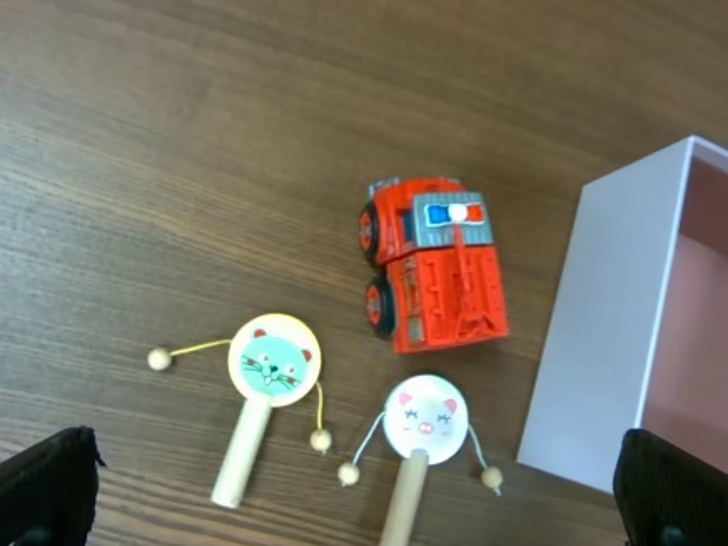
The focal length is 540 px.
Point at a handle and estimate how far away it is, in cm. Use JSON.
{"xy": [234, 471], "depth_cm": 27.2}
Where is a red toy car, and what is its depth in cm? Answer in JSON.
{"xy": [434, 296], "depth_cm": 26.3}
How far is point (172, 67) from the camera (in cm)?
32.1
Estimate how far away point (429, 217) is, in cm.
26.7
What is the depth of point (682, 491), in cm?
7.6
